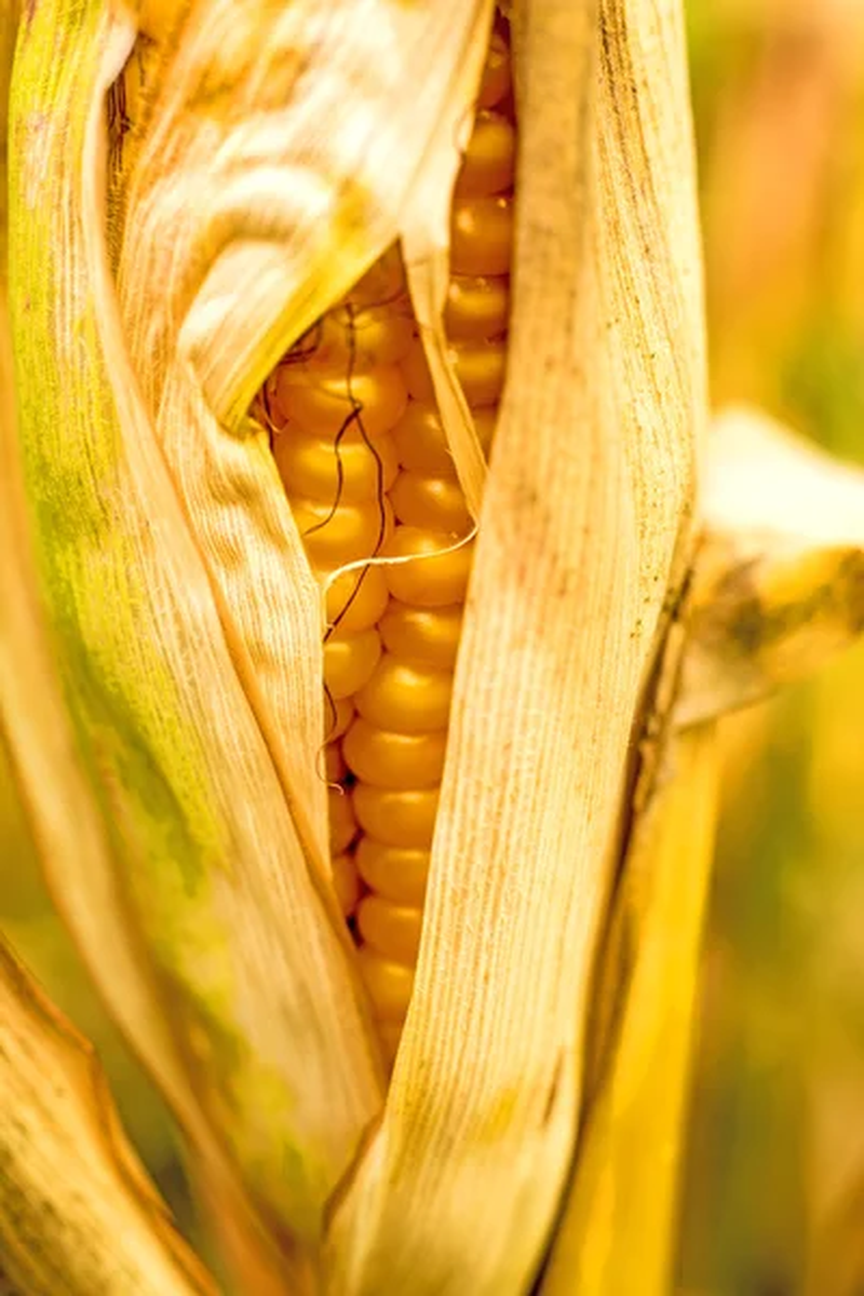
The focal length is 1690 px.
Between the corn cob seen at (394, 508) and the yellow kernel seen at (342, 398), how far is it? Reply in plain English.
Best guess: 0.009 m.

